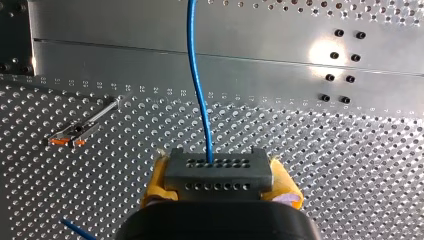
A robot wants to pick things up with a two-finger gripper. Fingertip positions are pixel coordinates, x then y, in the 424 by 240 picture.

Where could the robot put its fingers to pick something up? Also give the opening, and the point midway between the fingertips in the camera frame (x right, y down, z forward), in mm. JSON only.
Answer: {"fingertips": [[41, 129], [108, 135]], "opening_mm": 69, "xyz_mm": [-144, 4, 315]}

